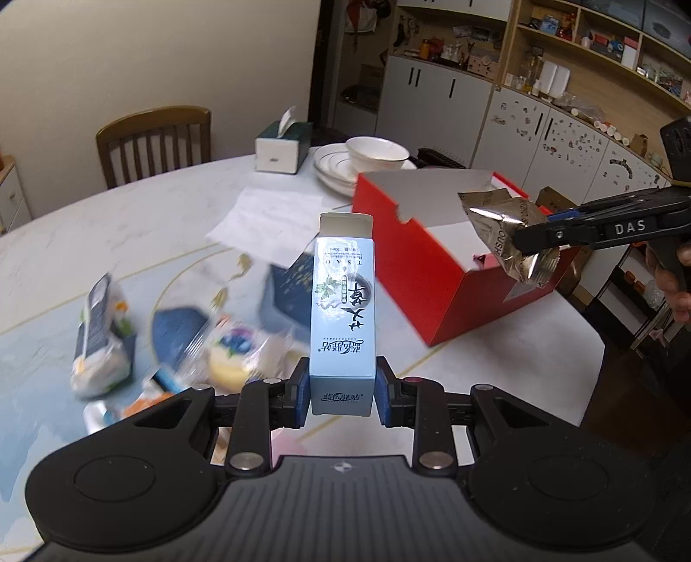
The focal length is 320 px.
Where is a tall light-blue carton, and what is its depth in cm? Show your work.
Pixel: (343, 311)
Endpoints: (341, 414), (347, 212)
Span in the image = sqrt((347 - 341)**2 + (414 - 212)**2) = 202 px
Actual span ~ 9.8 cm
Depth = focal length * actual span / span in the image = 320 * 9.8 / 202 = 15.5 cm
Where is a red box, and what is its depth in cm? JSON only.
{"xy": [454, 303], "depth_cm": 29.9}
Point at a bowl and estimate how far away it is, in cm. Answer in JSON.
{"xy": [367, 160], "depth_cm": 50.8}
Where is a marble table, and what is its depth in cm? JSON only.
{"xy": [130, 225], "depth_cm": 43.8}
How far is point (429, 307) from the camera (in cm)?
32.7
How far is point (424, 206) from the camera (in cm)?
48.9
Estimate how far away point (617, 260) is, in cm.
136.5
